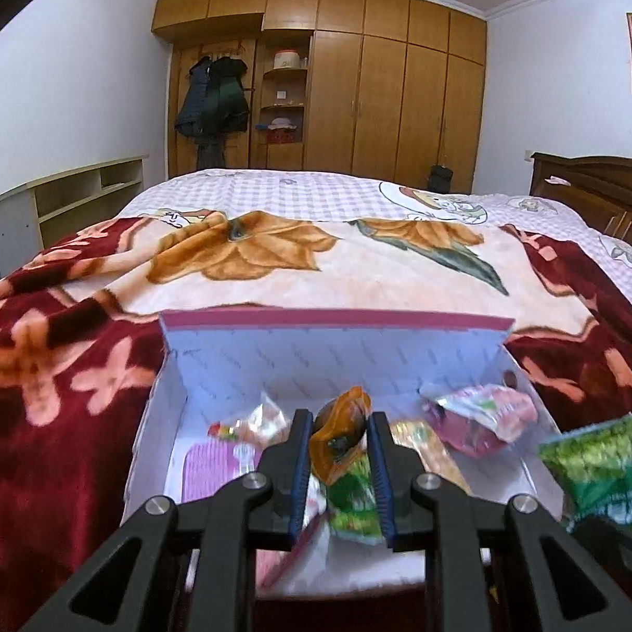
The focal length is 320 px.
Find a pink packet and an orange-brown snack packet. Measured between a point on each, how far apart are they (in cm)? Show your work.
Pink packet: pixel (480, 414), depth ≈ 19.6 cm
Orange-brown snack packet: pixel (342, 435), depth ≈ 10.8 cm
Gap in the image plane ≈ 9.7 cm
Depth gap = 19.6 - 10.8 = 8.8 cm
Distance = √(gap in the image plane² + depth gap²) = √(9.7² + 8.8²) = 13.1 cm
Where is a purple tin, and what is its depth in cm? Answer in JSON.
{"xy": [209, 466], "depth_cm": 15.8}
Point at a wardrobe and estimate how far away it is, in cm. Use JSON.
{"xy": [376, 87], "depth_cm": 207.6}
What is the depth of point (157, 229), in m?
0.537
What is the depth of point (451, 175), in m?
2.490
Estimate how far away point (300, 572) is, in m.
0.153
